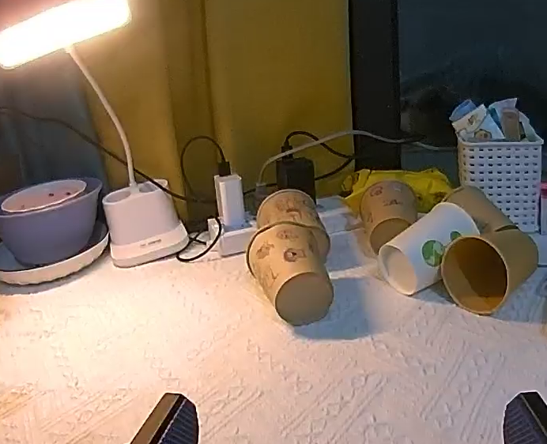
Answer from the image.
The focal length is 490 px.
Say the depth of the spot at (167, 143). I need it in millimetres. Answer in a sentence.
It's 616 millimetres away.
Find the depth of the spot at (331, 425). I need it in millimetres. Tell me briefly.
296 millimetres, roughly.
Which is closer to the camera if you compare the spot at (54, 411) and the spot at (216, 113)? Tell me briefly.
The spot at (54, 411), it seems.
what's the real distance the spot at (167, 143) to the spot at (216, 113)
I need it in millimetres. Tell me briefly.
Around 74 millimetres, point to point.
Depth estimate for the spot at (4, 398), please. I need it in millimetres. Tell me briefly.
Estimated at 348 millimetres.
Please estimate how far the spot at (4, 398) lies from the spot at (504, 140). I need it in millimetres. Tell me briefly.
About 589 millimetres apart.
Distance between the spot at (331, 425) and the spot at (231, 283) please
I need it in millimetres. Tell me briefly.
242 millimetres or so.
